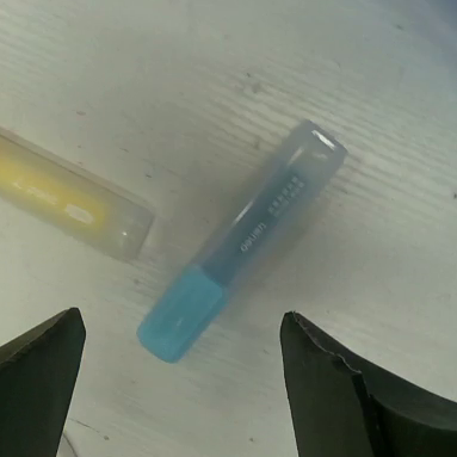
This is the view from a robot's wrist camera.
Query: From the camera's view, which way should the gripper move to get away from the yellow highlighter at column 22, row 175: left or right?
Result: Right.
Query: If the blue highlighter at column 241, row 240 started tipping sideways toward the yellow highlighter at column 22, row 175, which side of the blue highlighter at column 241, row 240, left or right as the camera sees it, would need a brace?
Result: Left.
